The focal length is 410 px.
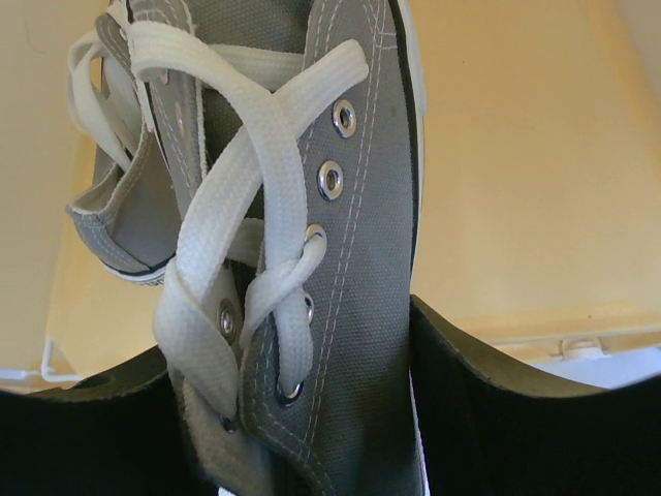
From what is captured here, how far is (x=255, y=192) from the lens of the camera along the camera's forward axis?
7.9cm

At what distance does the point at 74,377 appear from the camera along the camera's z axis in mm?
211

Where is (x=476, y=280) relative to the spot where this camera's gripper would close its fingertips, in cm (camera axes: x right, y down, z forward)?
(7.7, -0.5, 5.5)

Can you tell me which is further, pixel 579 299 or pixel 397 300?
pixel 579 299

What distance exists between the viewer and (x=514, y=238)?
0.209 meters

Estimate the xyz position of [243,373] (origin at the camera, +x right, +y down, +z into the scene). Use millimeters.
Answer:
(-17, 25, 80)

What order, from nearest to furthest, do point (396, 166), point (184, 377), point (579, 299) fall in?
point (184, 377) < point (396, 166) < point (579, 299)

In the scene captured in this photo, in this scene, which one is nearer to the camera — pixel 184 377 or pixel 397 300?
pixel 184 377

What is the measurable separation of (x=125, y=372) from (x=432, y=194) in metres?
0.183

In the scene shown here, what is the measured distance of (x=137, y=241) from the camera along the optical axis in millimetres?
185

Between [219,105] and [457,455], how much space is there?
0.091 m

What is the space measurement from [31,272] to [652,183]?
0.335 metres

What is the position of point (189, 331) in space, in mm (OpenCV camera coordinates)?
(-25, 15, 74)

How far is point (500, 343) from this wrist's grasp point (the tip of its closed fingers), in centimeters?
9.6

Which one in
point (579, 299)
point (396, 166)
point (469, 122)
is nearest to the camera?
point (396, 166)

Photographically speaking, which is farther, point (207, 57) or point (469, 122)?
point (469, 122)

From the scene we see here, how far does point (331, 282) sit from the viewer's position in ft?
0.314

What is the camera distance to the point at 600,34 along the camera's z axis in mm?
243

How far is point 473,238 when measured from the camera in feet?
0.697

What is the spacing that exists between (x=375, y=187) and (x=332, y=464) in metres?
0.069

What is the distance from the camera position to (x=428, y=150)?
0.773 ft

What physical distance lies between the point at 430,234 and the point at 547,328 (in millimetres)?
72

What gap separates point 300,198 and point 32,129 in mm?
227

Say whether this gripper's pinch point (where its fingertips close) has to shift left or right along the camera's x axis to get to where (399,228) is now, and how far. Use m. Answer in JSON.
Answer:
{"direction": "right", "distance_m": 0.022}

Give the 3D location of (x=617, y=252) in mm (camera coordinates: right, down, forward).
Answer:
(143, 2, 198)

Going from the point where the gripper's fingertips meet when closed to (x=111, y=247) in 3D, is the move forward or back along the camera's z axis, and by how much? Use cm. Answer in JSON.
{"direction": "forward", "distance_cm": 2.6}

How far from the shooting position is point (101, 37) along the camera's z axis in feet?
0.599
